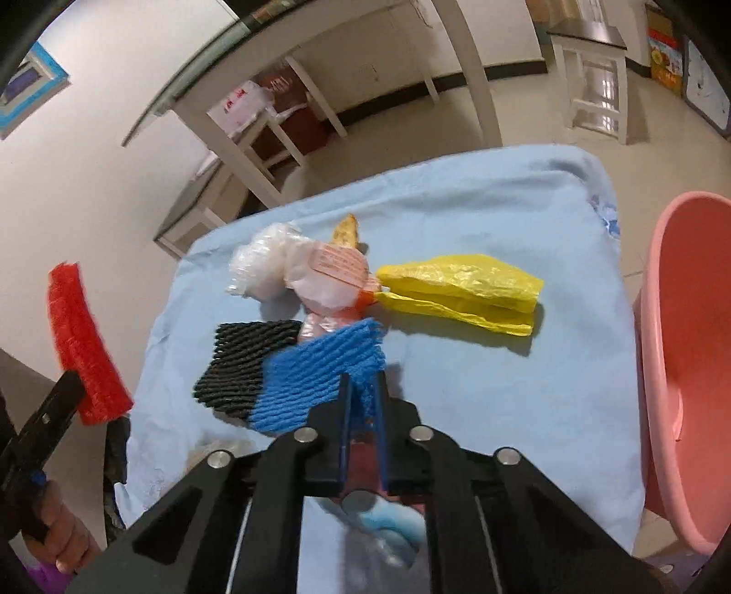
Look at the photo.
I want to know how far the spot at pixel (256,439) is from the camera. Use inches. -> approximately 7.1 inches
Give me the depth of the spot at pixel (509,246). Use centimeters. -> approximately 15.8 centimeters
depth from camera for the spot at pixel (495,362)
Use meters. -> approximately 0.134 meters
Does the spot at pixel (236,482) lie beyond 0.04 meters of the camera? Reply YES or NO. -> YES
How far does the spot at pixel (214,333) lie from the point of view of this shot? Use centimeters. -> approximately 26.6 centimeters
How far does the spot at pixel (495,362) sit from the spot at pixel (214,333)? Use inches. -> approximately 10.3 inches
